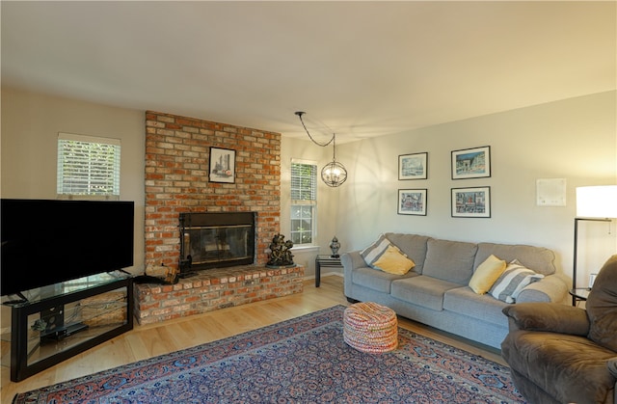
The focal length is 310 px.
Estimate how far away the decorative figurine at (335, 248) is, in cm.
539.1
